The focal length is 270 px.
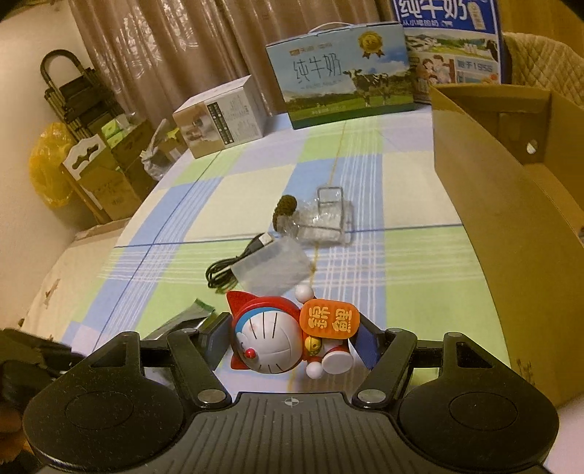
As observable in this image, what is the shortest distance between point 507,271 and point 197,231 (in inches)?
15.51

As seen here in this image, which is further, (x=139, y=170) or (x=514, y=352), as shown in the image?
(x=139, y=170)

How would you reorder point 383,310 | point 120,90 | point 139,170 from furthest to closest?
1. point 120,90
2. point 139,170
3. point 383,310

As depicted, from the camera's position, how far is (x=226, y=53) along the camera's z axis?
114.3 cm

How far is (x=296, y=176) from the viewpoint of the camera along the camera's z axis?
0.422 m

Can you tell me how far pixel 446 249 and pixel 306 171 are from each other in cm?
25.2

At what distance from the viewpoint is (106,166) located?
94.9 cm

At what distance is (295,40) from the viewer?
1.321ft

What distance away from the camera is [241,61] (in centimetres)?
117.3

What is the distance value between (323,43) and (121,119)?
4.090 feet

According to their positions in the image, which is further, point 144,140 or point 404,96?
point 144,140

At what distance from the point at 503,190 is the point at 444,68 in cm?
44.5

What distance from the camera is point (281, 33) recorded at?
3.469ft

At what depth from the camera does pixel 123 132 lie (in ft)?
3.735

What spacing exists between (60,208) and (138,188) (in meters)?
0.699

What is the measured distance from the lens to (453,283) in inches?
8.82

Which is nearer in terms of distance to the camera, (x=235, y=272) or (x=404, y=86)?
(x=235, y=272)

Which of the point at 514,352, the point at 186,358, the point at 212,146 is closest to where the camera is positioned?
the point at 186,358

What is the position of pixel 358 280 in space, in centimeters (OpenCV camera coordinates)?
(6.6, 2.7, 26.1)

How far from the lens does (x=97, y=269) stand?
0.973 meters

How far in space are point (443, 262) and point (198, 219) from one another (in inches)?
14.08

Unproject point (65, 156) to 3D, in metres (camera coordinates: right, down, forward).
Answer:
(-1.185, -0.513, 1.015)

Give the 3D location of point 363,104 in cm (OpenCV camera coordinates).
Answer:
(15.0, -30.6, 48.9)
